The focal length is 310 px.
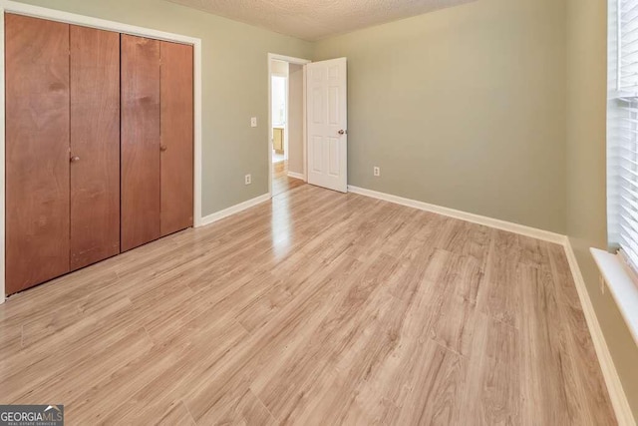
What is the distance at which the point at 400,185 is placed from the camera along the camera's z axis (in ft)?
14.1

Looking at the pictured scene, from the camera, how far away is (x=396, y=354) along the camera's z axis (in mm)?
1615

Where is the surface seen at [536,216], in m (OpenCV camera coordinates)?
(2.25, 0.04, 3.17)

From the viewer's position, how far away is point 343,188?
4.88 meters

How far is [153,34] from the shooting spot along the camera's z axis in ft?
9.32

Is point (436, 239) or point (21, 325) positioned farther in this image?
point (436, 239)

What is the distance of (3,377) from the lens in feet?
4.83

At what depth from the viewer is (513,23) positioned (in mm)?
3043

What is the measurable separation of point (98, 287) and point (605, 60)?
347 cm

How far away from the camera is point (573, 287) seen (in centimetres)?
222

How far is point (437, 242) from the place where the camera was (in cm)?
307

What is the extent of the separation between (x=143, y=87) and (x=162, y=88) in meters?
0.21

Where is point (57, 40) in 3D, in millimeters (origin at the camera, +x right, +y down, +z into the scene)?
(-1900, -1252, 2232)

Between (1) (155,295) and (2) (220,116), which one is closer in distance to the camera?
(1) (155,295)

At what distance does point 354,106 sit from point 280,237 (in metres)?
2.55

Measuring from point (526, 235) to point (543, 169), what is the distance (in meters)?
0.70

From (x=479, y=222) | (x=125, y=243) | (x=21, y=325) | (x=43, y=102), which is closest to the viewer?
(x=21, y=325)

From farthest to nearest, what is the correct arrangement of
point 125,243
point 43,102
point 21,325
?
point 125,243, point 43,102, point 21,325

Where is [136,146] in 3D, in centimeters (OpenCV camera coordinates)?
(-171, -62, 287)

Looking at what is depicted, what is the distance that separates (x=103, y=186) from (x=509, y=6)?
4199mm

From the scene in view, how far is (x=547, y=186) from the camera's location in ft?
10.1

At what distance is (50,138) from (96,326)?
1.45 m

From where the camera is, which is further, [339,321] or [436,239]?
[436,239]
